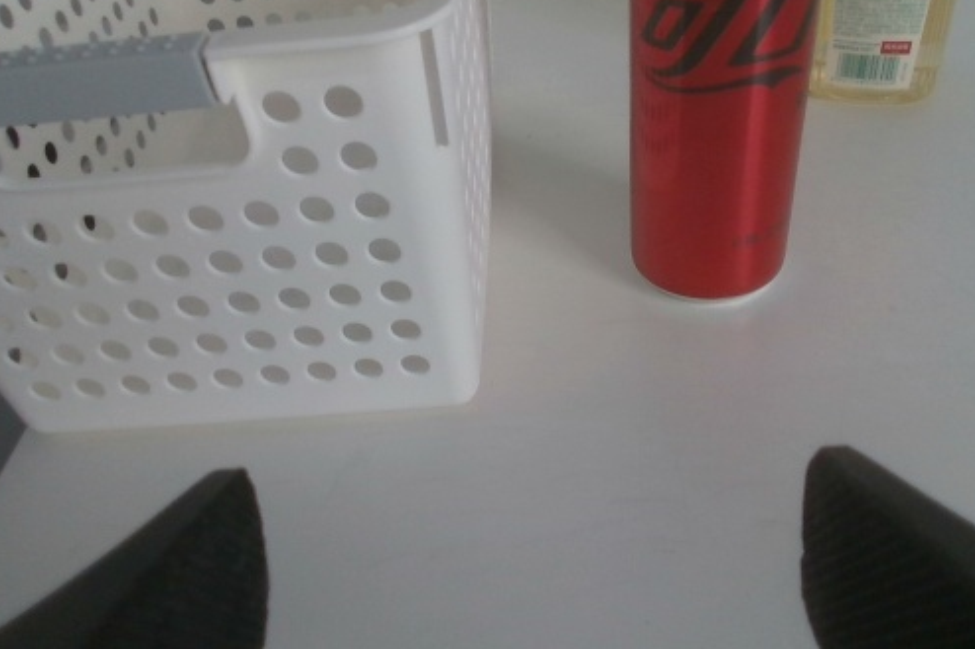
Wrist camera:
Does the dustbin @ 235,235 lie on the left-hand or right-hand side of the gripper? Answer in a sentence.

To line up with the dustbin @ 235,235, the gripper must shift left.

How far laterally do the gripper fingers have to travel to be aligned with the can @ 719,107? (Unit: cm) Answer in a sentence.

The TCP must translate sideways to align with the can @ 719,107, by 5.8 centimeters to the right.

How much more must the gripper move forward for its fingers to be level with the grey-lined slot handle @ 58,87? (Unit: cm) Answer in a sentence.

The grey-lined slot handle @ 58,87 lies ahead of the gripper tips, along the gripper axis, by 11.1 centimeters.

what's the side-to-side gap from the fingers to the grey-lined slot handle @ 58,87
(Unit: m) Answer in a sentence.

For the fingers to line up with the grey-lined slot handle @ 58,87, the hand should shift 0.108 meters to the left.

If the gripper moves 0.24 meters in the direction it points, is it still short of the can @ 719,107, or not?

No.

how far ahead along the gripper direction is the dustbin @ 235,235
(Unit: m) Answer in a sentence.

In the gripper's forward direction, the gap from the tips to the dustbin @ 235,235 measures 0.135 meters.

